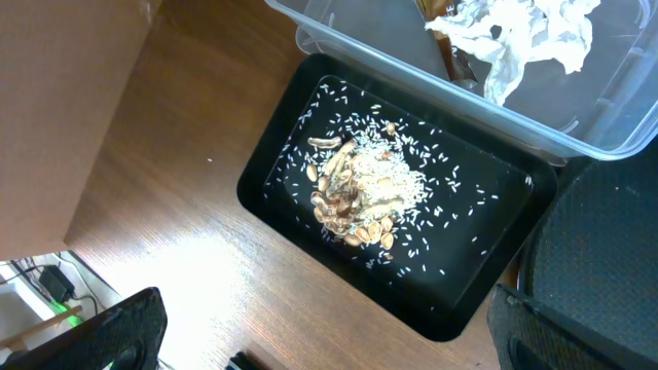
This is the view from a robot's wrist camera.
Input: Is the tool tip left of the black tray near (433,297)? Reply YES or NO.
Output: YES.
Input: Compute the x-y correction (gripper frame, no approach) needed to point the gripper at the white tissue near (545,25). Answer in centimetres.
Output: Right by 18.1 cm / up by 7.2 cm.
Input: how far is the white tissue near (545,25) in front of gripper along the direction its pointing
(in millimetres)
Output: 239 mm.
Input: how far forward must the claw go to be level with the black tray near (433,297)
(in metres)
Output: 0.185 m.
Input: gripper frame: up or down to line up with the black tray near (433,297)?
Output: Down.
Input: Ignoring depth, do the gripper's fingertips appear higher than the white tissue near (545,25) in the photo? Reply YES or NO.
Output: NO.
